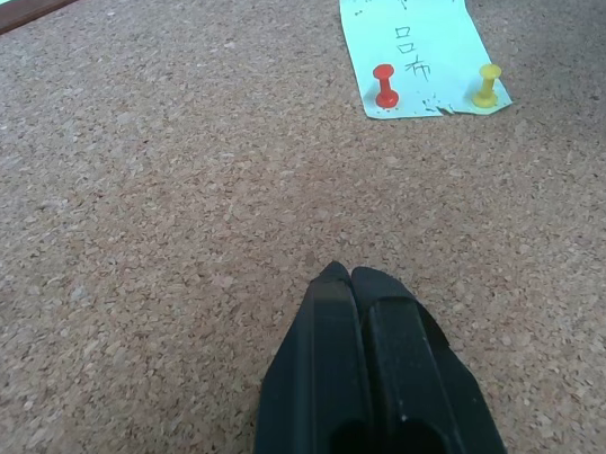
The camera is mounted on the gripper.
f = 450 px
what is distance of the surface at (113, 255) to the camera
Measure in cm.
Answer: It's about 11.3 cm away.
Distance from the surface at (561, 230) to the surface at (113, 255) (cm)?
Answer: Straight line: 11.7 cm.
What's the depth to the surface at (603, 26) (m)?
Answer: Roughly 0.180 m from the viewpoint.
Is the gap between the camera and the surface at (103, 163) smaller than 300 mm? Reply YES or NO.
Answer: YES.
